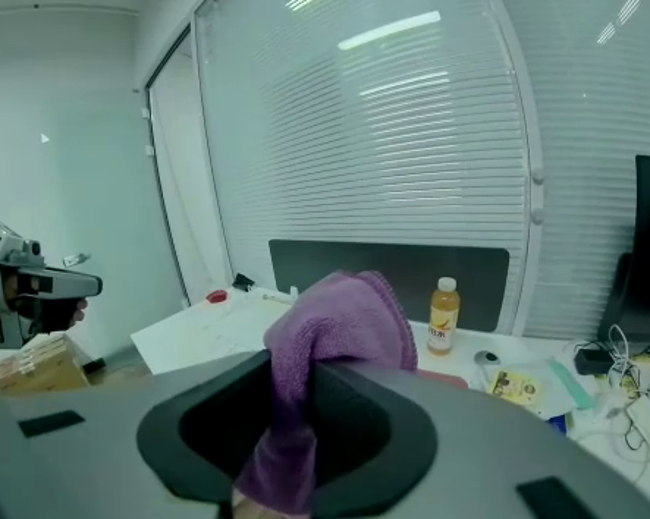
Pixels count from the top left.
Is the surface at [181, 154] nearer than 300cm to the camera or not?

yes

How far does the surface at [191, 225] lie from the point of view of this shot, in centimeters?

roughly 172.2cm

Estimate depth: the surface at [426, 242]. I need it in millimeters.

roughly 601mm

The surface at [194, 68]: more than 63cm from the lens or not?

yes

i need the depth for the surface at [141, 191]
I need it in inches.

roughly 54.2in

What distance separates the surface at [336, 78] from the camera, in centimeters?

roughly 56.8cm

